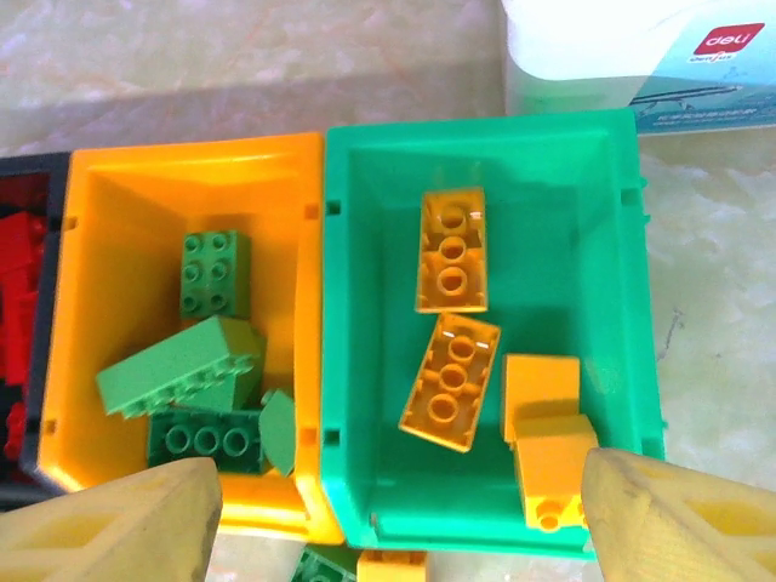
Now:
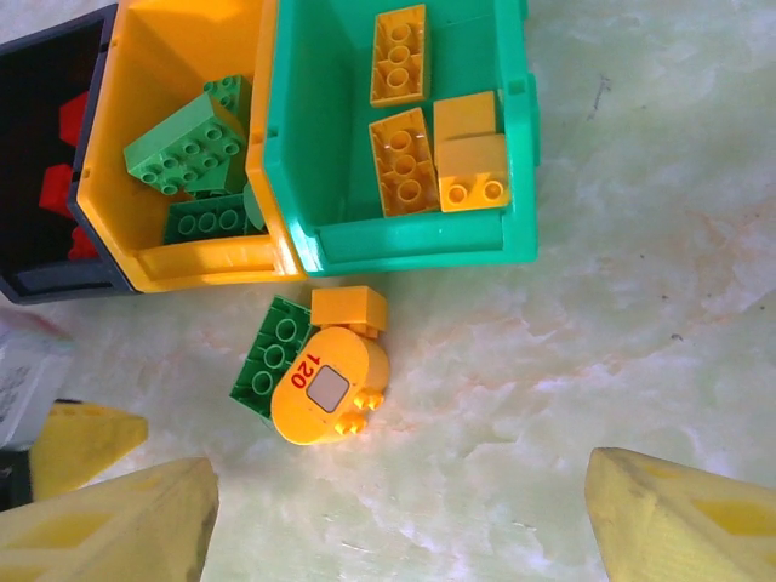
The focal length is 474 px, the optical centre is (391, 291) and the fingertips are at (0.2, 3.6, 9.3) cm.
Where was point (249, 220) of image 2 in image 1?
[264, 453]
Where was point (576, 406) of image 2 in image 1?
out of view
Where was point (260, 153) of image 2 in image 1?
[314, 460]
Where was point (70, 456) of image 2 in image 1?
out of view
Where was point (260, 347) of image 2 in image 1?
out of view
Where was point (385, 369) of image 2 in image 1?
out of view
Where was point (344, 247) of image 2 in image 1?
[399, 529]
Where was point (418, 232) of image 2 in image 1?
[488, 527]
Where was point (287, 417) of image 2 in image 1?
out of view
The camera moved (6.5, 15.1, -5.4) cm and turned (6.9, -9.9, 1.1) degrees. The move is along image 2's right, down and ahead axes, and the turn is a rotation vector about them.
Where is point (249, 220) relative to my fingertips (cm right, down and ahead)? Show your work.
Same point in image 1: (264, 453)
Lens distortion: small
Corrected for the turn = (264, 453) rotated by (-6.9, 9.9, -1.1) degrees = (348, 515)
Disparity in y = 515 - 220 = 295 px
Pixels from centre = 515 - 291 = 224 px
Depth = (focal length * move down - pixels from centre * move ahead) / disparity = (474 * 15.1 - 224 * (-5.4)) / 295 = (7157.4 - (-1209.6)) / 295 = 8367 / 295 = 28.4 cm
Right of the camera = (x - centre x) * depth / focal length = (249 - 391) * 28.4 / 474 = -8.5 cm
Down from the camera = (y - centre y) * depth / focal length = (220 - 291) * 28.4 / 474 = -4.3 cm
From the fingertips = (right, down, depth) - fingertips = (-8.5, -4.3, 28.4) - (0.2, 3.6, 9.3) = (-8.7, -7.9, 19.1) cm
Would the fingertips close on that exact spot? no
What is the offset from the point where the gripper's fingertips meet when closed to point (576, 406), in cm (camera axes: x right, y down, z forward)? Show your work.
Same point in image 1: out of view, so can't triangulate
Depth by eye ~ 22.5 cm
Right of the camera = (x - centre x) * depth / focal length = (576 - 391) * 22.5 / 474 = 8.8 cm
Down from the camera = (y - centre y) * depth / focal length = (406 - 291) * 22.5 / 474 = 5.5 cm
From the fingertips = (right, down, depth) - fingertips = (8.8, 5.5, 22.5) - (0.2, 3.6, 9.3) = (8.6, 1.9, 13.2) cm
Would the fingertips close on that exact spot? no
